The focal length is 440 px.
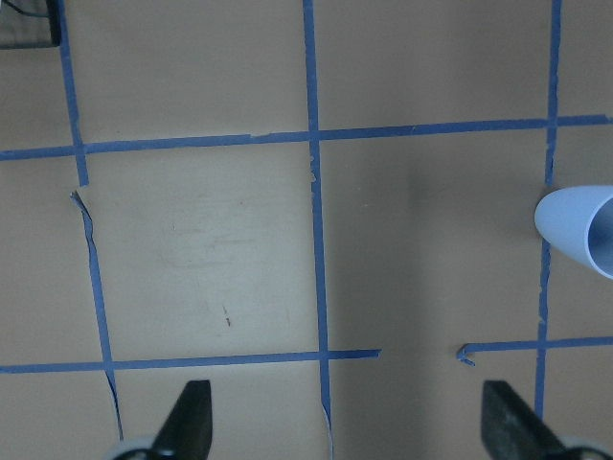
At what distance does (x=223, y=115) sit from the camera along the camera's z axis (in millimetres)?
444

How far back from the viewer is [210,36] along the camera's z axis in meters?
0.43

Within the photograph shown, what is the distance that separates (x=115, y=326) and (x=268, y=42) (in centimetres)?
33.9

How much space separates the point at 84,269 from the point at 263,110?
254 mm

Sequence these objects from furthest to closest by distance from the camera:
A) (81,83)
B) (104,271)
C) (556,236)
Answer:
(104,271), (81,83), (556,236)

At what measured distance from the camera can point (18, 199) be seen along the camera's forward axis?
460 mm

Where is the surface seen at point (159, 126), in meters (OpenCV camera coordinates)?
(-0.150, -0.105, 0.446)

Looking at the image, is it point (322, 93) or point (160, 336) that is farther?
point (160, 336)

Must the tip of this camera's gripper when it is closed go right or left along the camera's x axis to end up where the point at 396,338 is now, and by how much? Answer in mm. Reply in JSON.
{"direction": "right", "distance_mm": 83}

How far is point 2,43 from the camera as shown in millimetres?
426

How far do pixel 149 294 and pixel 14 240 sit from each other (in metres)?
0.15

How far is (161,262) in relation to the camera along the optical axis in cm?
47.1

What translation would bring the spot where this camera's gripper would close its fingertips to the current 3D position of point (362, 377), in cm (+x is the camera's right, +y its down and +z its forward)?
(4.7, 10.4, 33.4)

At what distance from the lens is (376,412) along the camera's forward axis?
502 millimetres

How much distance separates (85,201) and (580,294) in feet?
1.75

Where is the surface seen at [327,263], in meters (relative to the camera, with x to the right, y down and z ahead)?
(0.019, 0.033, 0.471)

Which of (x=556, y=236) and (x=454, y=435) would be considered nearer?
(x=556, y=236)

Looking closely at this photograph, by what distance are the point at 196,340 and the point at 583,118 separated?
46.4cm

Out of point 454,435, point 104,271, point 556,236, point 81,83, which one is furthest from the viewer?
point 454,435

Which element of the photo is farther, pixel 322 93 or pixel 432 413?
pixel 432 413

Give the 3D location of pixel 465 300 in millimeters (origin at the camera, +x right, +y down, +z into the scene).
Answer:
(169, 74, 478)

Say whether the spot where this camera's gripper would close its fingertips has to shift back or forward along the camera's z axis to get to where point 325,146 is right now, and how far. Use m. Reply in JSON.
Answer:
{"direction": "forward", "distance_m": 0.289}

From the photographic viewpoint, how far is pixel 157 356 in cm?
49.1

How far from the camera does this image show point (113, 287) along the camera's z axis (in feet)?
1.56

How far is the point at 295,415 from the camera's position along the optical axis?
0.50 metres

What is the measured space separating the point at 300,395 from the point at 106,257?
10.19 inches

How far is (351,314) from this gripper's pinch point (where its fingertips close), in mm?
325
